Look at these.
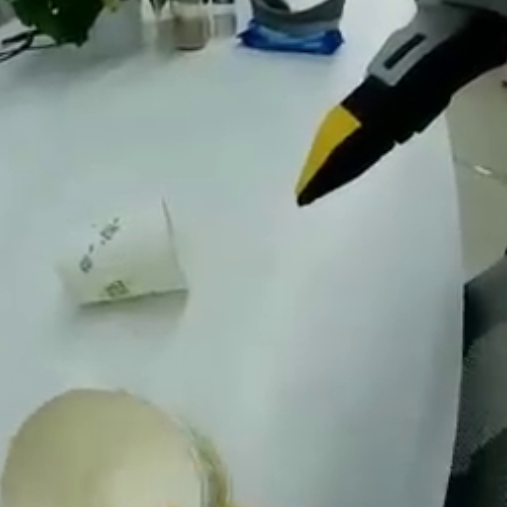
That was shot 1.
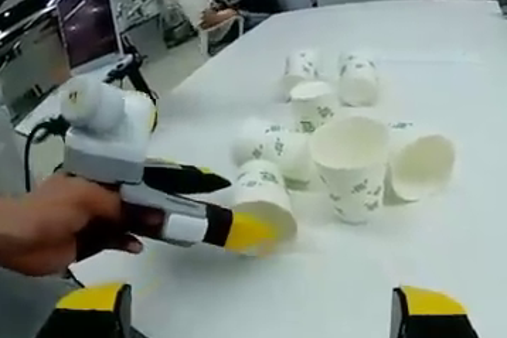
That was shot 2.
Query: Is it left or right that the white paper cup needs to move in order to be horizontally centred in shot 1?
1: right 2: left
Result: 1
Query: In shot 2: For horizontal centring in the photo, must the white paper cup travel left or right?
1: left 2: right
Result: 1
